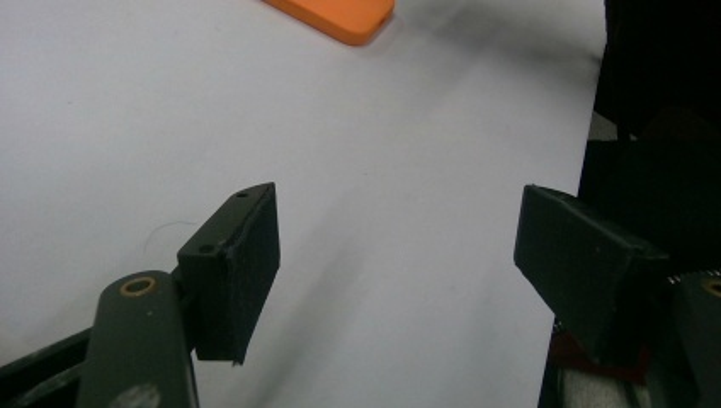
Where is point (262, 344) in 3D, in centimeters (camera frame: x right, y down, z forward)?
(-3.7, 5.3, 13.9)

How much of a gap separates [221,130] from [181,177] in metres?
0.04

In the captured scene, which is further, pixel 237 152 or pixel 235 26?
pixel 235 26

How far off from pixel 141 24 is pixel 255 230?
201mm

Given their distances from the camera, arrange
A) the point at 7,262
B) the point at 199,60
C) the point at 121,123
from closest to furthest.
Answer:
the point at 7,262
the point at 121,123
the point at 199,60

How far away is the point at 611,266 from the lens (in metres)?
0.07

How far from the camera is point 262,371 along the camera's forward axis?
13.4 cm

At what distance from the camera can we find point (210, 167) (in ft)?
0.57

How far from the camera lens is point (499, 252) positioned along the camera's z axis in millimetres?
194

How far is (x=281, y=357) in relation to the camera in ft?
0.45

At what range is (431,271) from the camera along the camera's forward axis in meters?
0.18

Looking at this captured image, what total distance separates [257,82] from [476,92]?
0.15 meters

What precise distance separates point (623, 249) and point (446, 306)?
10.8 centimetres

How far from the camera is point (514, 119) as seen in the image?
0.859 ft

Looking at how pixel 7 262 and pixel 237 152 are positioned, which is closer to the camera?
pixel 7 262

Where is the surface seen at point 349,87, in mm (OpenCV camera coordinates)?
(-7, -74, 234)

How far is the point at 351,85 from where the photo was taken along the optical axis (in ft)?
0.77

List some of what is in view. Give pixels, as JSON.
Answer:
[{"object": "dark sleeve", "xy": [655, 102]}, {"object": "case", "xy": [335, 12]}]
